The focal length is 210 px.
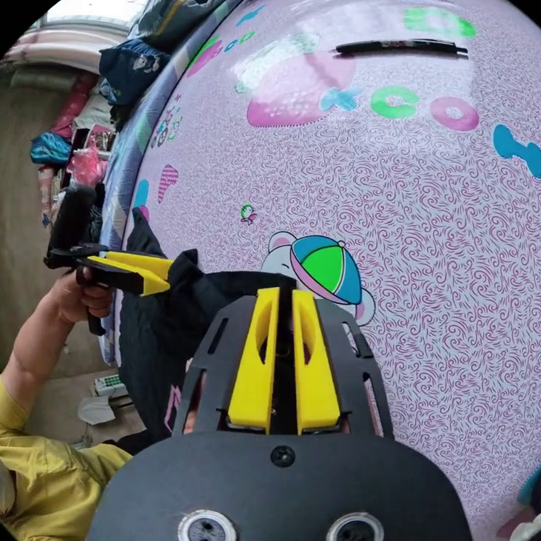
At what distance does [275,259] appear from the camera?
207 mm

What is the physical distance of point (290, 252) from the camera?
19.6 cm

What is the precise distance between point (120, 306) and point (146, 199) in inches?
15.35

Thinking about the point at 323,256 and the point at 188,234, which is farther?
the point at 188,234

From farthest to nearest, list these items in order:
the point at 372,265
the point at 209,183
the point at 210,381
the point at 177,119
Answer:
the point at 177,119 > the point at 209,183 > the point at 372,265 > the point at 210,381

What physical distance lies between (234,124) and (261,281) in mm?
236

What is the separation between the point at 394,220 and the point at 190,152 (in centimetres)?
36.0

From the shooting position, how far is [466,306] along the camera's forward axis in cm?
10.1

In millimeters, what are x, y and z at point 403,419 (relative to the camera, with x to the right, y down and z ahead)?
(108, 118, 118)

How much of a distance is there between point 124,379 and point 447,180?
0.93m

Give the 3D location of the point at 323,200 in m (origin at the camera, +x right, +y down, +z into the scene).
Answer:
(0.046, -0.063, 0.177)

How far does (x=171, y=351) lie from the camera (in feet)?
1.08

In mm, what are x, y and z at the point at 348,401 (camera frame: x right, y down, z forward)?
(25, 42, 56)

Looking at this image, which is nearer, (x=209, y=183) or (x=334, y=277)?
(x=334, y=277)

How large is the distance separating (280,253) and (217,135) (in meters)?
0.23

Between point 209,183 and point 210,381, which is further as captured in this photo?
point 209,183

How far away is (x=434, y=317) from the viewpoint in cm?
11.6

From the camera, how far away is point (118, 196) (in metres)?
0.55

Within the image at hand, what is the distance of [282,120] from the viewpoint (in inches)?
8.32

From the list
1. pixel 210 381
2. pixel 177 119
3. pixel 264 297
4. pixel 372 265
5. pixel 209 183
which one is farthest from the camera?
pixel 177 119

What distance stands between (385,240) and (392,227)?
0.01 metres

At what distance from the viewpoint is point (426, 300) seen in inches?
4.75

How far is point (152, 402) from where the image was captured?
1.346ft
